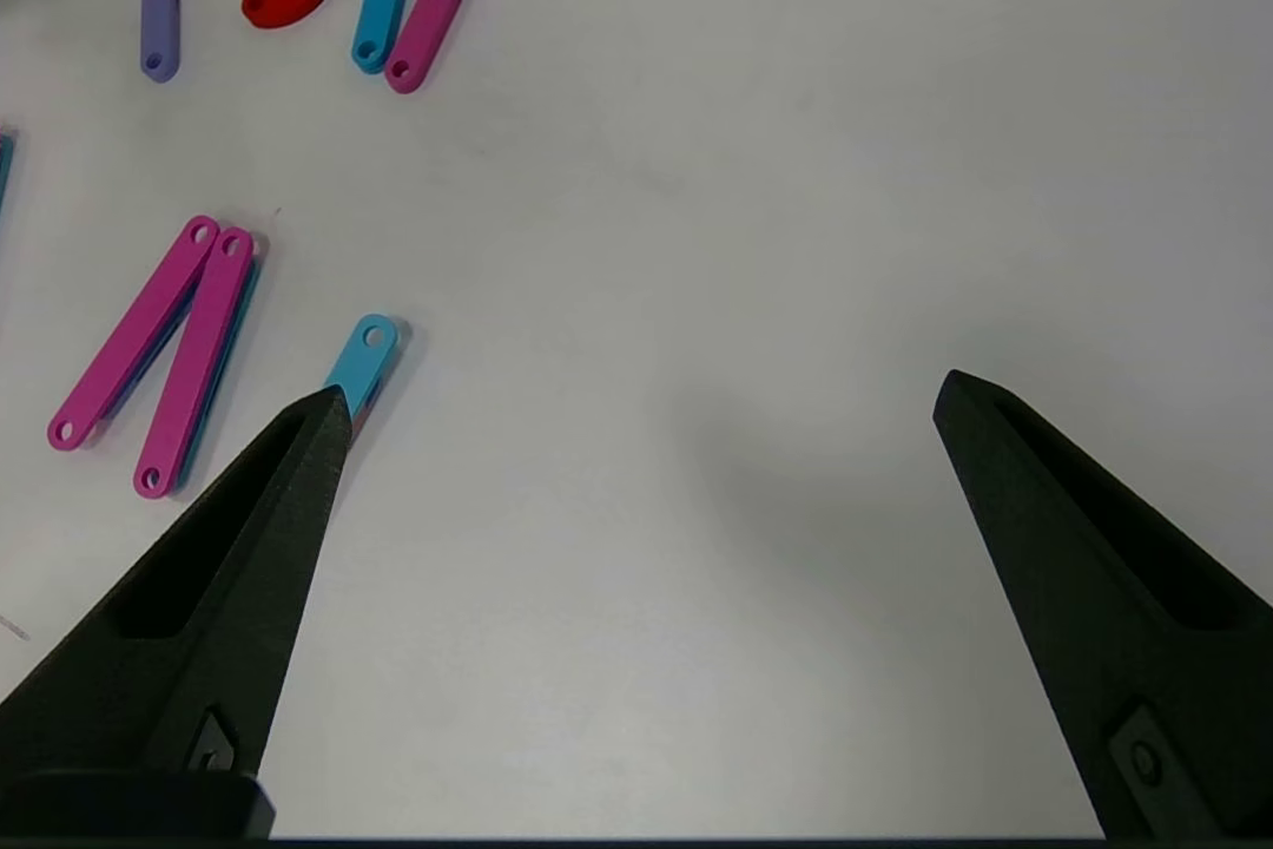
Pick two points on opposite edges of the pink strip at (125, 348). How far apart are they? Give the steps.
Real size: about 13.0 cm
Edge pixels: (57, 448), (215, 220)
Apparent size = sqrt((215 - 57)^2 + (448 - 220)^2) = 277 px
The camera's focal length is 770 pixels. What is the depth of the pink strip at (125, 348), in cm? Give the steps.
Depth = focal length * real size / apparent size = 770 * 13.0 / 277 = 36.1 cm
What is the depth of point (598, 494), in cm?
30.3
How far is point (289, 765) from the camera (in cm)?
30.9
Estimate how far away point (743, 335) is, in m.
0.30
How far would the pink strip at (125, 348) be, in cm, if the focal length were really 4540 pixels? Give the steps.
Depth = focal length * real size / apparent size = 4540 * 13.0 / 277 = 213.1 cm
